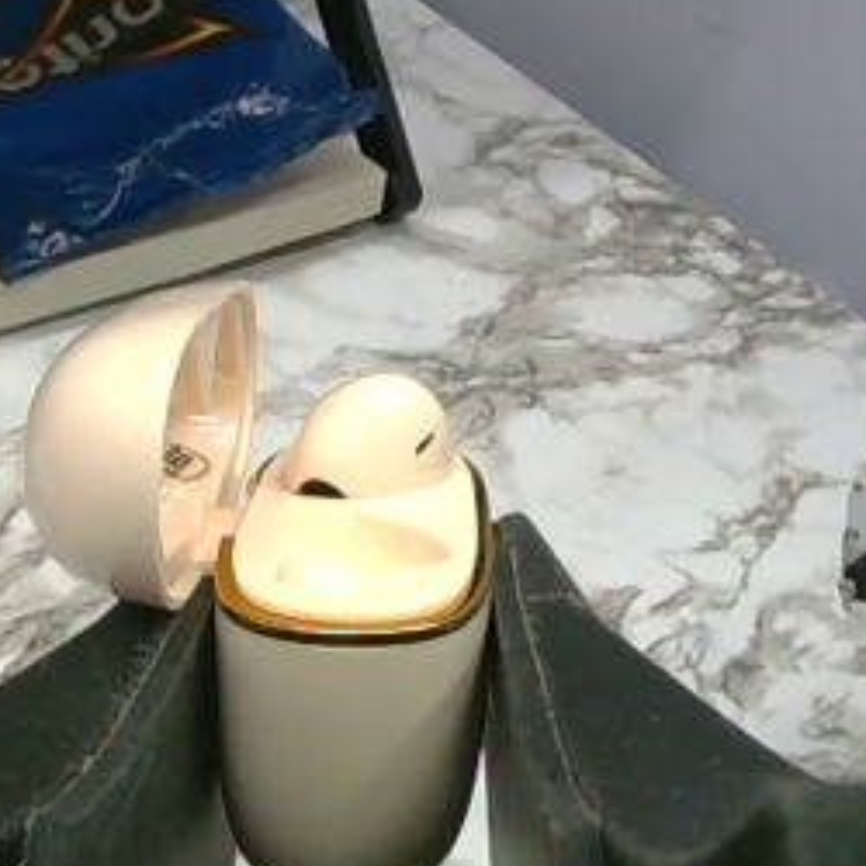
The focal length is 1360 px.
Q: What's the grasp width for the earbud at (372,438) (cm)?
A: ~1.5 cm
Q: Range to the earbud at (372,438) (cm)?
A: ~12.9 cm
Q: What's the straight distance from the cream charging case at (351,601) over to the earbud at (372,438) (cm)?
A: ~2.7 cm
